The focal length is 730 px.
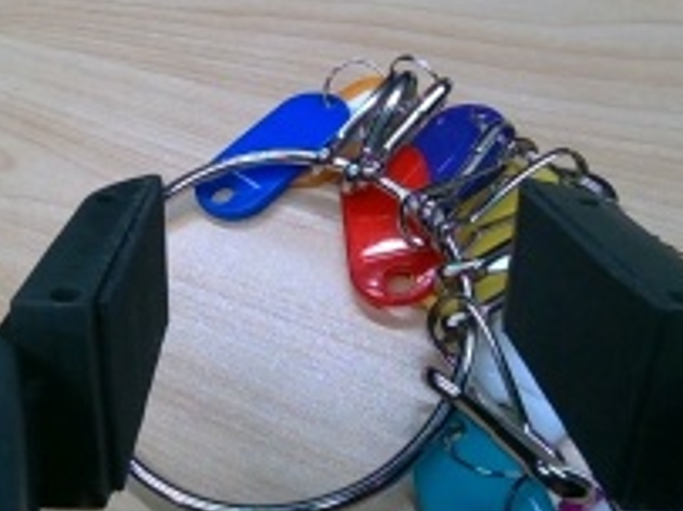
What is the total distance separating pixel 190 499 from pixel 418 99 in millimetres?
107

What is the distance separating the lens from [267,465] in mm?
144

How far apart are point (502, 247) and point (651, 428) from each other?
0.078m

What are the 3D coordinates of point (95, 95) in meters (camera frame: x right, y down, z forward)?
(-0.073, -0.047, 0.208)

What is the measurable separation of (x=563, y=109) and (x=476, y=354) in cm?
8.7

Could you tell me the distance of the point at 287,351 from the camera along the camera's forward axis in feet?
0.518

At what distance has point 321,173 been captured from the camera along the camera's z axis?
17.9cm

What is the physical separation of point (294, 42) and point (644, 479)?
0.561ft

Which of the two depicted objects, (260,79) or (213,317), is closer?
(213,317)

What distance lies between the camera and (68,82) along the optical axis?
0.697ft

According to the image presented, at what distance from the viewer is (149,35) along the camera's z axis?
0.737 feet

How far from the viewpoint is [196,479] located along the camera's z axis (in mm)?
142

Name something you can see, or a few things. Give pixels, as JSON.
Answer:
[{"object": "silver key ring", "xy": [307, 475]}]

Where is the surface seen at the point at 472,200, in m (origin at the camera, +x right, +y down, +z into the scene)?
(0.028, -0.012, 0.162)

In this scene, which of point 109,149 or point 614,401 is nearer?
point 614,401

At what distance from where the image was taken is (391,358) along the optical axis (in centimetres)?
15.7

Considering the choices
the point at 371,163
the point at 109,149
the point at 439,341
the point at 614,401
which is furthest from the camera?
the point at 109,149

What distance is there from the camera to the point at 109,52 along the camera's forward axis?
22.0cm
